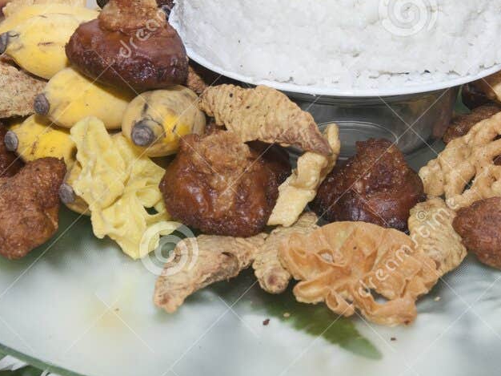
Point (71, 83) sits 4.2 ft from the camera.
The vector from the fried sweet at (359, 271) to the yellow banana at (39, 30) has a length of 0.9 ft.
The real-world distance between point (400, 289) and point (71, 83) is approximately 0.8 ft.
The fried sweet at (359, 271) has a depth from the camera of 3.9 ft.
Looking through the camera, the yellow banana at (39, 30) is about 4.3 ft away.
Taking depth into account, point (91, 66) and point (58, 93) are 0.1 ft apart.
